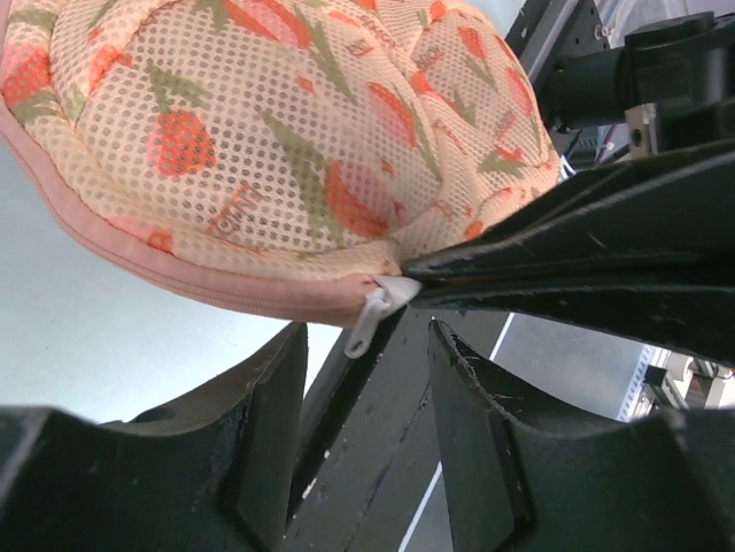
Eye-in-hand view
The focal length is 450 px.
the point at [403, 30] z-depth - 22.2 cm
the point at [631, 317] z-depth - 11.5 cm
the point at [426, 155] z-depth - 17.8 cm
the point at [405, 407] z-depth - 34.9 cm
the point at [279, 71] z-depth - 15.5 cm
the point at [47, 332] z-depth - 20.2 cm
